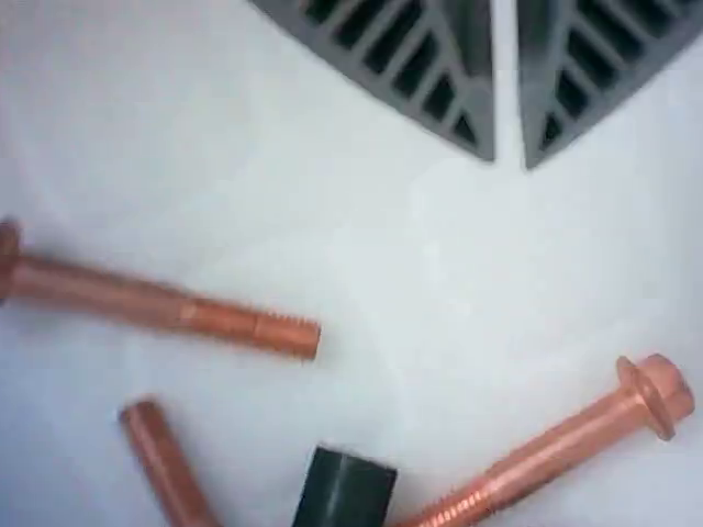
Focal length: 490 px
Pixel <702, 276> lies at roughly 8.2 inches from the camera.
